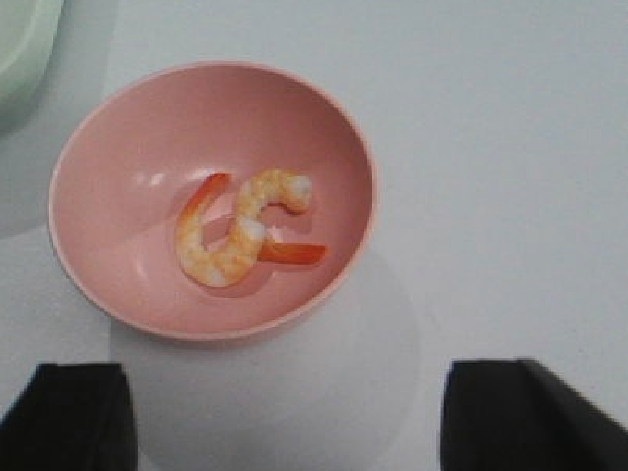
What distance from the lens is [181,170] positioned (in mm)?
363

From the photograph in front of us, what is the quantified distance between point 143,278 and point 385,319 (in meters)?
0.110

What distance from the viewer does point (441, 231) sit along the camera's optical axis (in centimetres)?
37.4

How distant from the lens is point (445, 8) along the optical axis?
44.7 cm

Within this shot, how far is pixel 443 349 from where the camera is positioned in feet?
1.132

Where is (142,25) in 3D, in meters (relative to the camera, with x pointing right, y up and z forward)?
(-0.099, 0.120, 0.437)

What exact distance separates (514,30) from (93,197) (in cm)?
25.4

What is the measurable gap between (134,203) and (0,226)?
0.074 metres

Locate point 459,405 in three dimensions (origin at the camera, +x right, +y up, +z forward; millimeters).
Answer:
(19, -22, 104)

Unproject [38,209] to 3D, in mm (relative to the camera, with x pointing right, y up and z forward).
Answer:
(-137, 13, 377)

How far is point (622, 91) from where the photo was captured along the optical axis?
16.44 inches

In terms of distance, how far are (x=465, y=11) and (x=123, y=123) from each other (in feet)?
0.710

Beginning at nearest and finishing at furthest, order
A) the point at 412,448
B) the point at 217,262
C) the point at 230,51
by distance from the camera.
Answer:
the point at 412,448 → the point at 217,262 → the point at 230,51

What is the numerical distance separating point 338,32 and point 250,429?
0.753 ft

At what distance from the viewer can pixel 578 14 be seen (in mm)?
445

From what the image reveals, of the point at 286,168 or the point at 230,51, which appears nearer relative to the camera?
the point at 286,168

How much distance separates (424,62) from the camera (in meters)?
0.427

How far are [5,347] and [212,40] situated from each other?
20.2 cm

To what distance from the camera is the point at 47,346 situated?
13.47 inches

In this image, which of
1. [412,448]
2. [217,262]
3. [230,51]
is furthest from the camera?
[230,51]

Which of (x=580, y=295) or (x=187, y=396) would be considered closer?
(x=187, y=396)

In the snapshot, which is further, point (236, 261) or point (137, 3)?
point (137, 3)

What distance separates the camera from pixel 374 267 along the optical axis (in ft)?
1.196
